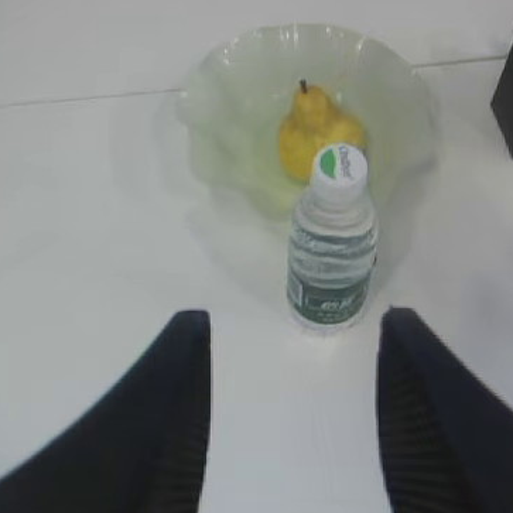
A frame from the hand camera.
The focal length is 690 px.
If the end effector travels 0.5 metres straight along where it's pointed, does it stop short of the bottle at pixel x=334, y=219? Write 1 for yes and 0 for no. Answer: 0
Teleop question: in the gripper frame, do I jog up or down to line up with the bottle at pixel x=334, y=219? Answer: down
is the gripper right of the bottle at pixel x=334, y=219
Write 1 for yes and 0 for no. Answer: 0
